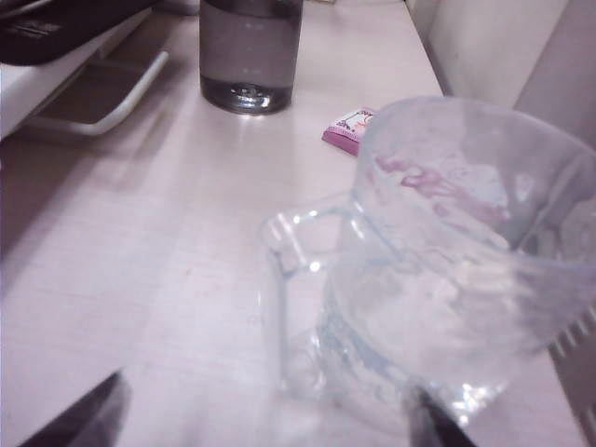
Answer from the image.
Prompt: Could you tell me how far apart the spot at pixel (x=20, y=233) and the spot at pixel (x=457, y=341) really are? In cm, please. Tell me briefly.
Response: Estimated: 19.5 cm.

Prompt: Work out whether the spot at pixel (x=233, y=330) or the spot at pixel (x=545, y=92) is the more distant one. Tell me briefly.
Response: The spot at pixel (x=545, y=92).

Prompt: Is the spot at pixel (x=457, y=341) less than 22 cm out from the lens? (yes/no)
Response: yes

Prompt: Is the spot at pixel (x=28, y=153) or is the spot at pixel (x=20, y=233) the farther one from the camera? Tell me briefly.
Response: The spot at pixel (x=28, y=153).

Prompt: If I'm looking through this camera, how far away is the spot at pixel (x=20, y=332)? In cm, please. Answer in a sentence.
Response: It's about 16.3 cm away.

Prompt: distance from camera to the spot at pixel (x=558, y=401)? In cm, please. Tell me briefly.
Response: Approximately 17.5 cm.

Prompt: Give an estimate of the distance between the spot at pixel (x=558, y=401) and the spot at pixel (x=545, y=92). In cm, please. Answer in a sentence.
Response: That's roughly 22.8 cm.

